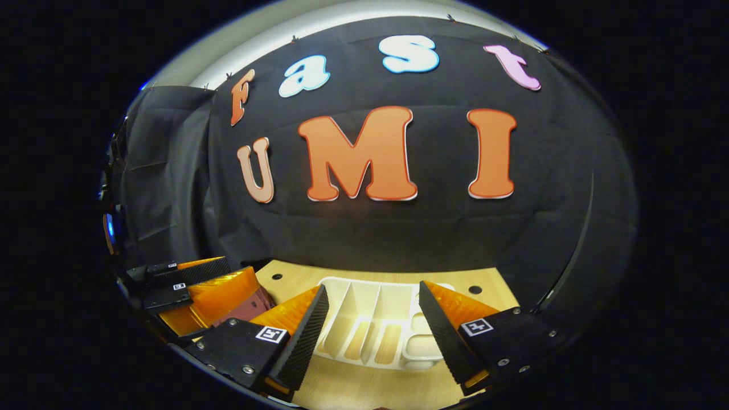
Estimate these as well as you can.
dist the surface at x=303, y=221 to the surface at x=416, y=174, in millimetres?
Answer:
453 mm
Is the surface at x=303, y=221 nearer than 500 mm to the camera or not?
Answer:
No
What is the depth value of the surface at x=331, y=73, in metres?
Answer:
0.436 m
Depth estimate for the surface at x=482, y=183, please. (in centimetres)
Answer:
44.7 cm
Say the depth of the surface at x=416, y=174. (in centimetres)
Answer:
49.2 cm
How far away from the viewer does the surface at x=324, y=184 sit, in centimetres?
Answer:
58.0 cm
